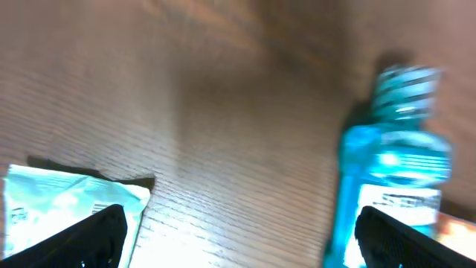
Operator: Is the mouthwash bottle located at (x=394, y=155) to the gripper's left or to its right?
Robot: right
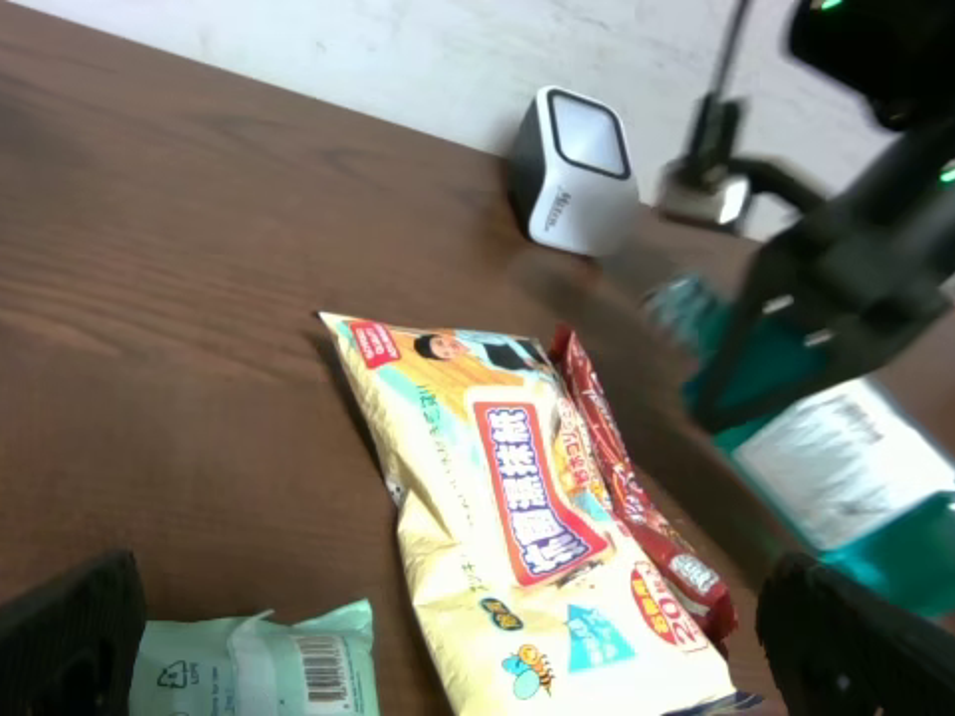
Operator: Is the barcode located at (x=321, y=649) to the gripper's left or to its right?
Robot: left
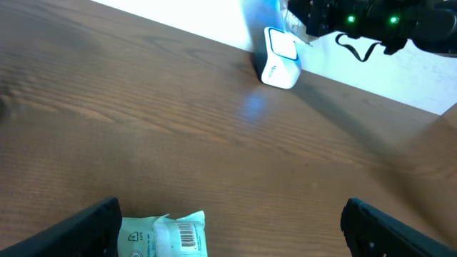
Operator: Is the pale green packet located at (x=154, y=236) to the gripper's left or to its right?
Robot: left
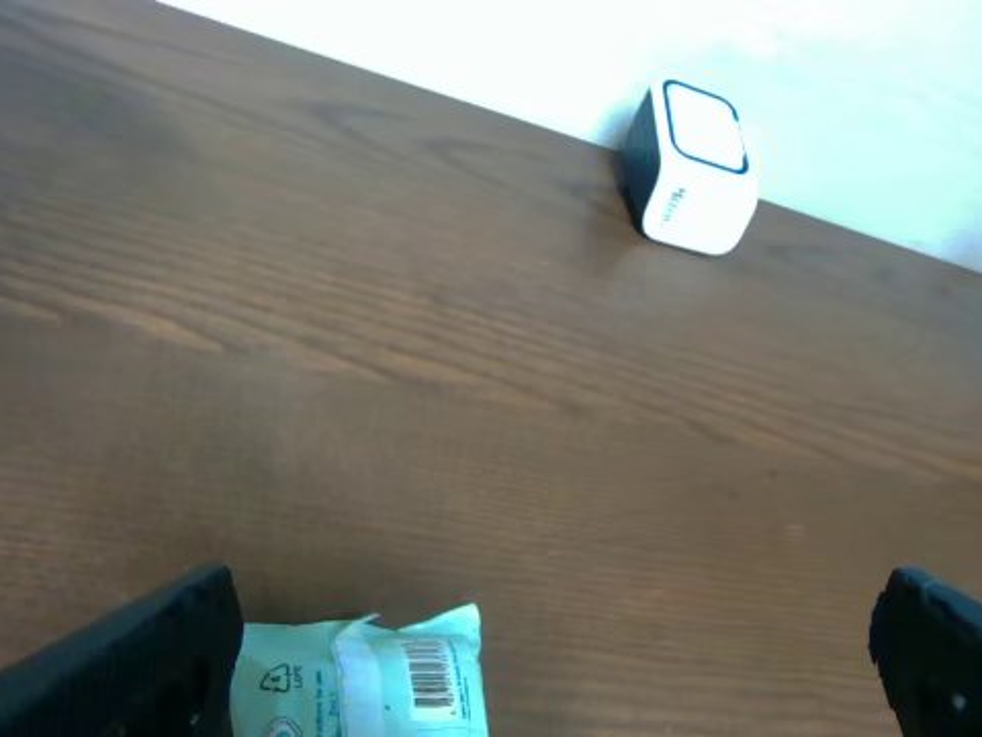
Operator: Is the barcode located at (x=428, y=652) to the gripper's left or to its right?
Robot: left
